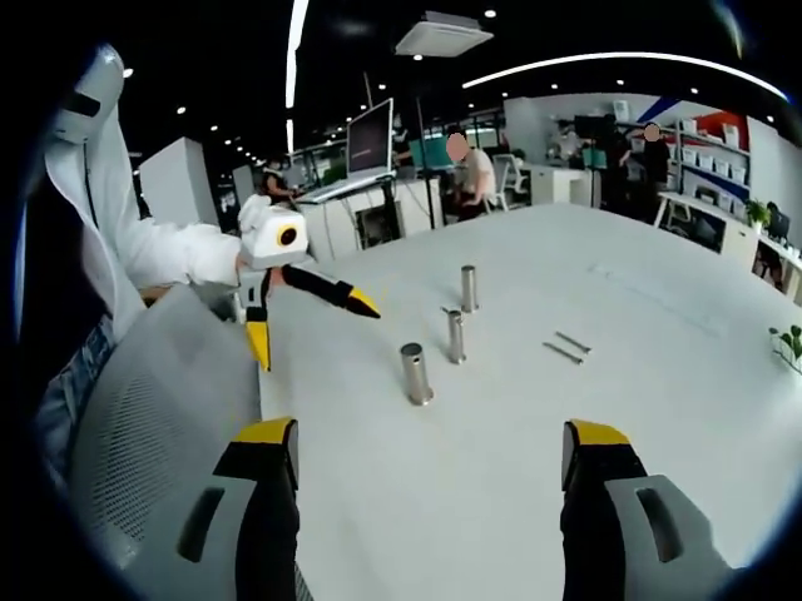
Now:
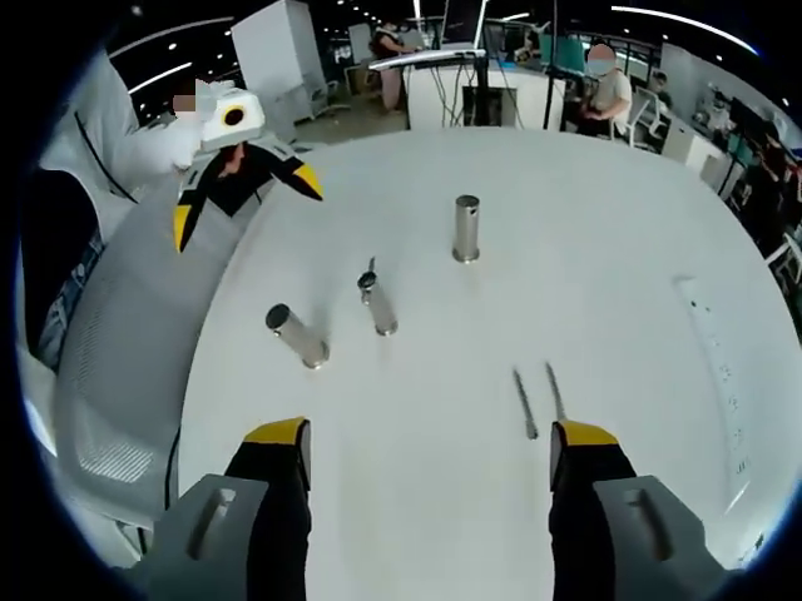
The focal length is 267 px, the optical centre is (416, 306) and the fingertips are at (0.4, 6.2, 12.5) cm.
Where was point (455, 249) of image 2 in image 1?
[463, 305]
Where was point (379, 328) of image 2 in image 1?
[453, 359]
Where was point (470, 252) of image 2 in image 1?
[473, 304]
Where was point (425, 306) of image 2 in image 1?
[472, 340]
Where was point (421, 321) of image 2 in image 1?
[476, 348]
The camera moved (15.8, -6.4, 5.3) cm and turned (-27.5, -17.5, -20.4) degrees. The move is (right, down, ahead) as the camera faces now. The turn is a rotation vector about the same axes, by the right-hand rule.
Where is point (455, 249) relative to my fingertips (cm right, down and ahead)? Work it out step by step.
Match in image 1: (463, 305)
Lens distortion: small
Without the rotation = (463, 305) rotated by (27.5, 17.5, 20.4) degrees = (589, 198)
Shift in x = 589 - 455 = 134 px
Pixels from centre = 589 - 416 = 173 px
Depth = (focal length * move right - pixels from centre * move ahead) / shift = (267 * 15.8 - 173 * 5.3) / 134 = (4218.6 - 916.9) / 134 = 3301.7 / 134 = 24.6 cm
Right of the camera: about 3.7 cm
Down from the camera: about -5.4 cm
Offset = (right, down, depth) - fingertips = (3.7, -5.4, 24.6) - (0.4, 6.2, 12.5) = (3.3, -11.6, 12.1) cm
Is that point where the fingertips would close? no
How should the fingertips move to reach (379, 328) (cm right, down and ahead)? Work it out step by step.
Match in image 1: (453, 359)
Lens distortion: small
Without the rotation = (453, 359) rotated by (27.5, 17.5, 20.4) degrees = (544, 256)
Shift in x = 544 - 379 = 165 px
Pixels from centre = 544 - 416 = 128 px
Depth = (focal length * move right - pixels from centre * move ahead) / shift = (267 * 15.8 - 128 * 5.3) / 165 = (4218.6 - 678.4) / 165 = 3540.2 / 165 = 21.5 cm
Right of the camera = (x - centre x) * depth / focal length = (379 - 416) * 21.5 / 267 = -3.0 cm
Down from the camera = (y - centre y) * depth / focal length = (328 - 306) * 21.5 / 267 = 1.8 cm
Offset = (right, down, depth) - fingertips = (-3.0, 1.8, 21.5) - (0.4, 6.2, 12.5) = (-3.4, -4.4, 9.0) cm
Is that point where the fingertips would close? no
